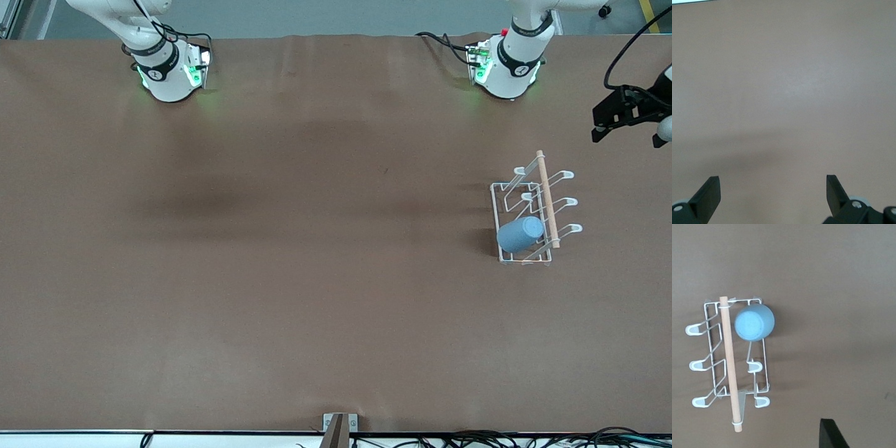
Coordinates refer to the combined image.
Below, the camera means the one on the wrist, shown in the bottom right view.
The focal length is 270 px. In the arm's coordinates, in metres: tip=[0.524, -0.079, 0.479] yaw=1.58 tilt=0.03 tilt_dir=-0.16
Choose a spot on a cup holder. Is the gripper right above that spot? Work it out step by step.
Cup holder: pixel (698, 328)
Spot straight below the gripper: (754, 336)
Gap right in the picture ≈ -0.099 m
Gap up in the picture ≈ 0.034 m
Picture right, in the arm's axes = (cos(yaw), sin(yaw)) = (cos(1.58), sin(1.58)) = (-0.009, 1.000)
Picture up, in the arm's axes = (-sin(yaw), cos(yaw)) = (-1.000, -0.009)
Move = gap right × picture right + gap up × picture up = -0.099 × (-0.009, 1.000) + 0.034 × (-1.000, -0.009) = (-0.033, -0.099) m
Goal = tip + move = (0.524, -0.079) + (-0.033, -0.099) = (0.491, -0.178) m
Length of the move = √((-0.033)² + (-0.099)²) = 0.104 m
Lined up (within 0.02 m)? 0.104 ≥ 0.02, so no
